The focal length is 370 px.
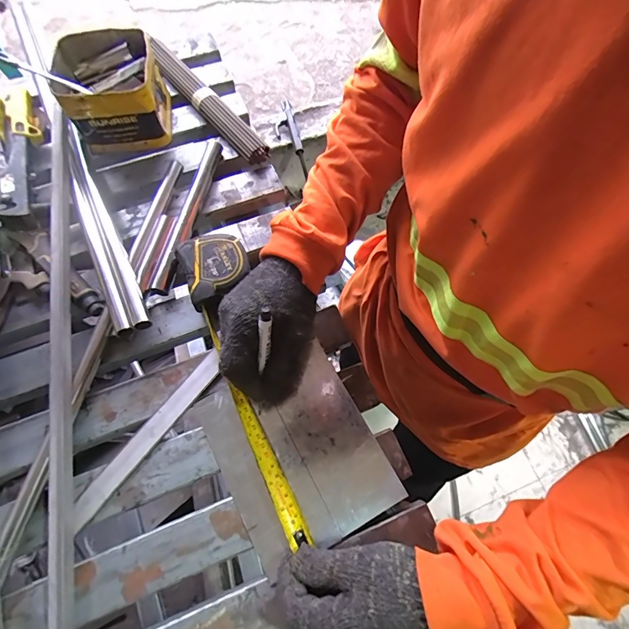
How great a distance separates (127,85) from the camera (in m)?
0.49

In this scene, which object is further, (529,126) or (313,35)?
(313,35)

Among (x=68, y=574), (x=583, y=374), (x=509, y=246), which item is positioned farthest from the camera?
(x=68, y=574)

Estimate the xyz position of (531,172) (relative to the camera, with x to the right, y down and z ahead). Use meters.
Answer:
(0.113, -0.074, 0.196)

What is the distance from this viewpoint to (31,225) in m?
0.45

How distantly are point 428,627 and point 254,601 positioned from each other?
0.527ft

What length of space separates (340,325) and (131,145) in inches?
15.33

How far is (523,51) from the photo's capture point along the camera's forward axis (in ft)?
0.57

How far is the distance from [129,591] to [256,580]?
0.373ft

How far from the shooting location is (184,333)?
43.1 centimetres

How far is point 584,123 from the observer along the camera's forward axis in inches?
6.47

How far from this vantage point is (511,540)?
0.906 feet

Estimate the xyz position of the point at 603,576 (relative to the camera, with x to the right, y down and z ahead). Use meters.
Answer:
(0.184, 0.167, 0.242)

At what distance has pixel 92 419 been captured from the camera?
0.39 metres

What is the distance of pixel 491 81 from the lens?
0.19 m

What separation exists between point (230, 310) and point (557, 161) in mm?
263

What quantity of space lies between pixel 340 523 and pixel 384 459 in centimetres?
7.4

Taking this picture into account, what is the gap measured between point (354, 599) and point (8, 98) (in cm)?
74.3

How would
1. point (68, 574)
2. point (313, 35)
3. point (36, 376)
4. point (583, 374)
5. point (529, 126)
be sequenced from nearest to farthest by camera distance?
point (529, 126), point (583, 374), point (68, 574), point (36, 376), point (313, 35)

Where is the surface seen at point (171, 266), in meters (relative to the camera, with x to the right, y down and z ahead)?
(-0.172, -0.058, 0.447)

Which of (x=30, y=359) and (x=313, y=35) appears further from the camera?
(x=313, y=35)

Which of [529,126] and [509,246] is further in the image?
[509,246]

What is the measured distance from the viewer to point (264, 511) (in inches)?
14.38
